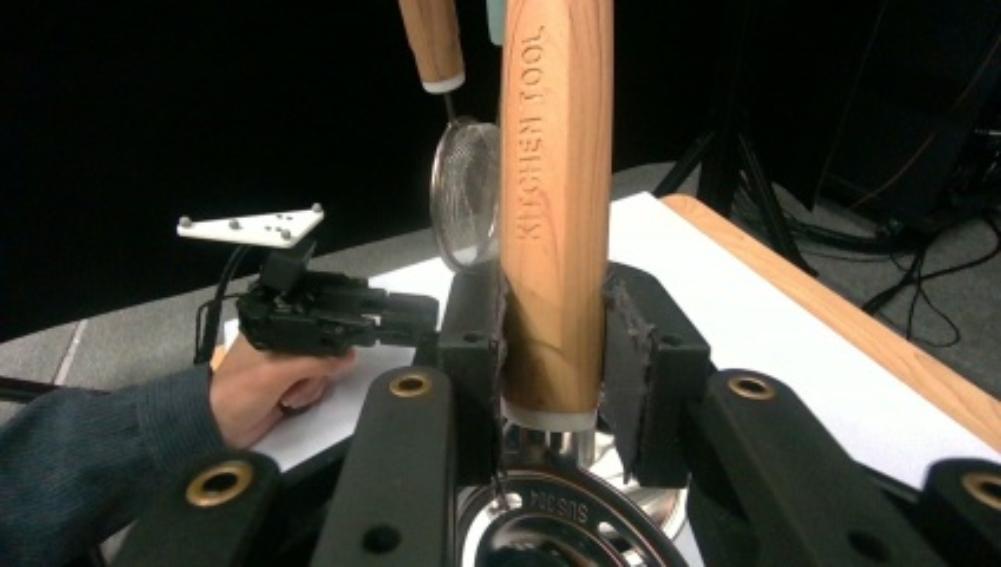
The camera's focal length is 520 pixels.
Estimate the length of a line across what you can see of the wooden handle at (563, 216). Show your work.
True size ~ 2.2 cm
Opposite edges: (501, 216), (607, 216)
Size in the image = 607 - 501 = 106 px
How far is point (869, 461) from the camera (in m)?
0.345
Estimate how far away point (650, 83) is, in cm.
151.2
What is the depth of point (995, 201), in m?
1.445
